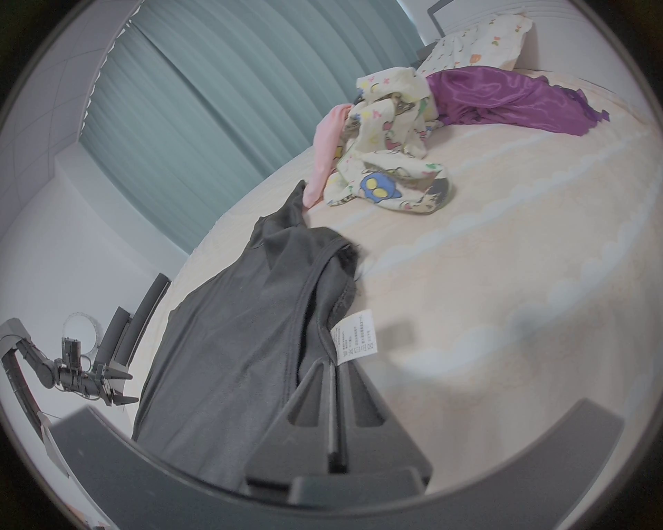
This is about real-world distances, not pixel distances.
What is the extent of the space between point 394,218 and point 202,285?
41.0cm

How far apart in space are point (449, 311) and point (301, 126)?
4.968 feet

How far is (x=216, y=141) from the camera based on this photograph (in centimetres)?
115.3

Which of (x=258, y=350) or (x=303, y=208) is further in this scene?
(x=303, y=208)

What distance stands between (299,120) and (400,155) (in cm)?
137.7

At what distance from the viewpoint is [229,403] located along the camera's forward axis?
0.379ft

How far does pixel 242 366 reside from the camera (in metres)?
0.131

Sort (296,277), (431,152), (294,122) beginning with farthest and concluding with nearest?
(294,122), (431,152), (296,277)

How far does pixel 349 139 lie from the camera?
0.208m

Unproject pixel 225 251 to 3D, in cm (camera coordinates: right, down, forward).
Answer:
(-27.8, -3.8, 42.8)

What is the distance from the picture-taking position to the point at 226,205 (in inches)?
63.62

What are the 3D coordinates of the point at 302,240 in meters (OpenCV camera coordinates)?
(-0.025, -0.021, 0.151)

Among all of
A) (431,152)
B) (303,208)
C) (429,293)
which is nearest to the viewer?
(429,293)

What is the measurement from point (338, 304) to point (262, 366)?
79 mm

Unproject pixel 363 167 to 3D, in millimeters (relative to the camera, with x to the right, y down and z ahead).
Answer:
(38, -114, 190)

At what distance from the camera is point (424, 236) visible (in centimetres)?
12.5

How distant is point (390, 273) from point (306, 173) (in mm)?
455

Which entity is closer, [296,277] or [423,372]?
[423,372]

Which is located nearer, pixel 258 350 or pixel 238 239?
pixel 258 350

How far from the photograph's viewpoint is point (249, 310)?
0.167 m

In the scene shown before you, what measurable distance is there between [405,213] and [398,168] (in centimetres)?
4.1

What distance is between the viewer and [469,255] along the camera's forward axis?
0.096 metres

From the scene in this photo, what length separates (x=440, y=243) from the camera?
0.114 m
